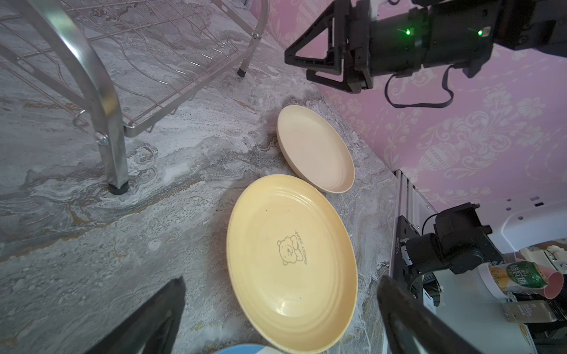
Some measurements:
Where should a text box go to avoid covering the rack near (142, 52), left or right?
right
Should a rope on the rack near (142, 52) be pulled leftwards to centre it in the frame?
no
